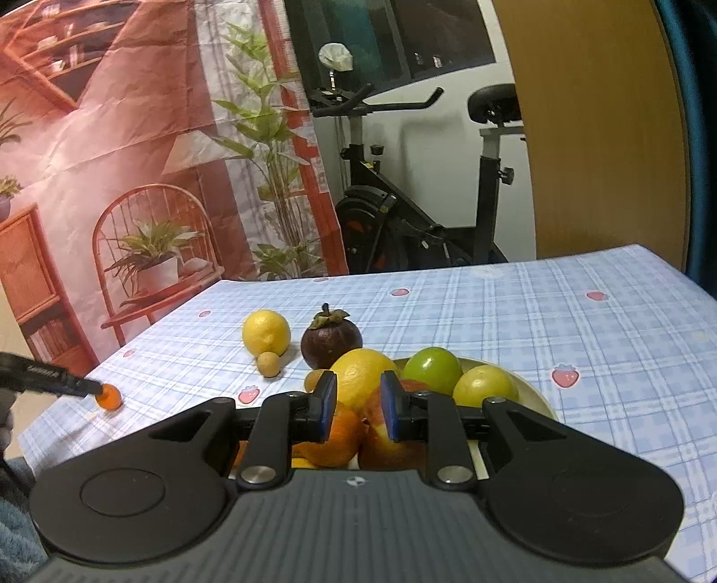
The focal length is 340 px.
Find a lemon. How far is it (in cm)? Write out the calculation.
Location: (265, 331)
Edges: (242, 334), (290, 330)
Size in the image = √((290 − 242)² + (334 − 330)²) = 48 px
Real size ≈ 5.0 cm
Distance = focal length × real size ÷ size in the image = 340 × 5.0 ÷ 48 = 35.4 cm
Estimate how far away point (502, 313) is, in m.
0.33
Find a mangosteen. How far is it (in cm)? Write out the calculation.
Location: (332, 335)
Edges: (301, 352), (349, 320)
Size in the image = √((349 − 301)² + (352 − 320)²) = 58 px
Real size ≈ 5.1 cm
Distance = focal length × real size ÷ size in the image = 340 × 5.1 ÷ 58 = 29.9 cm
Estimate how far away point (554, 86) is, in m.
0.39
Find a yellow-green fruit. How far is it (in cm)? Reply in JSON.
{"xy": [484, 381], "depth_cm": 18.2}
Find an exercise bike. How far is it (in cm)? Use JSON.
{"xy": [386, 233], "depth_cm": 119.8}
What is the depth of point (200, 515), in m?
0.04
